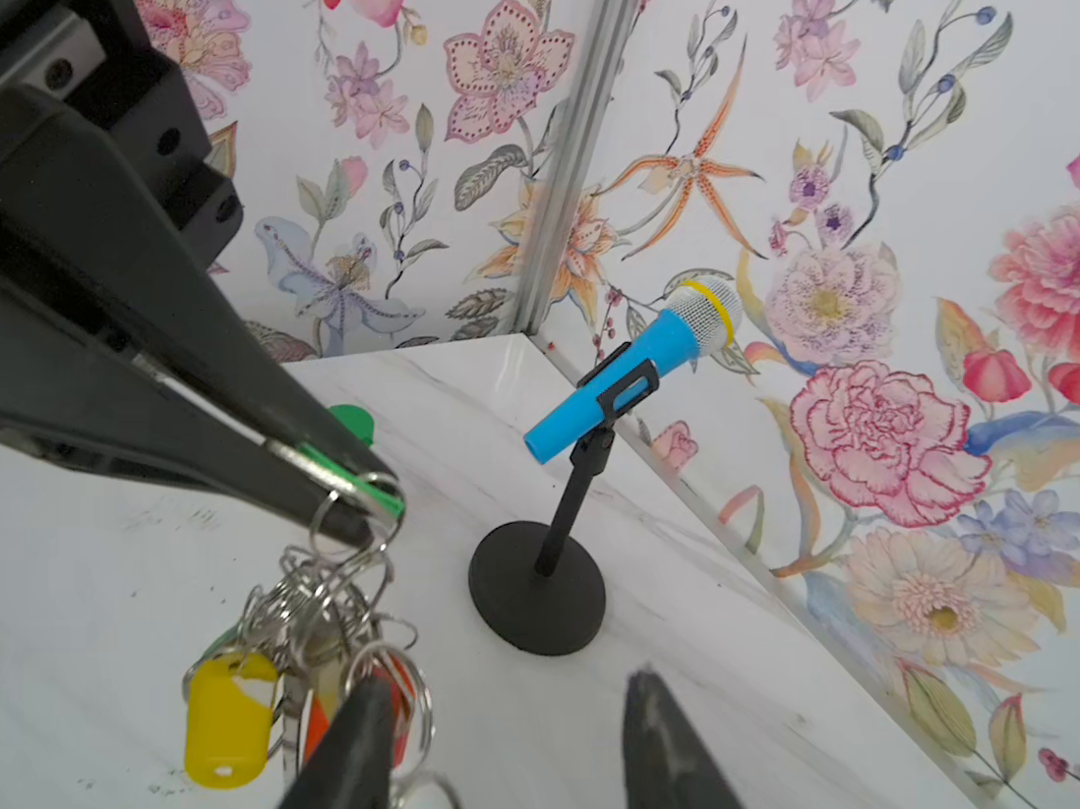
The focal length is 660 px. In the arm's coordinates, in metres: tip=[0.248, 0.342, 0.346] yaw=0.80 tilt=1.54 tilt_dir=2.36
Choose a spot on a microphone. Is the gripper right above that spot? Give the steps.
Microphone: pixel (694, 326)
Spot straight below the gripper: below the image
Error right in the image ≈ 0.161 m
Error up in the image ≈ 0.335 m
Image right, in the arm's axes = (cos(yaw), sin(yaw)) = (cos(0.80), sin(0.80)) = (0.697, 0.717)
Image up, in the arm's axes = (-sin(yaw), cos(yaw)) = (-0.717, 0.697)
Move = error right × image right + error up × image up = 0.161 × (0.697, 0.717) + 0.335 × (-0.717, 0.697) = (-0.128, 0.349) m
New position = tip + move = (0.248, 0.342) + (-0.128, 0.349) = (0.120, 0.691) m
Length of the move = √((-0.128)² + 0.349²) = 0.372 m
Lined up (within 0.02 m)? 0.372 ≥ 0.02, so no
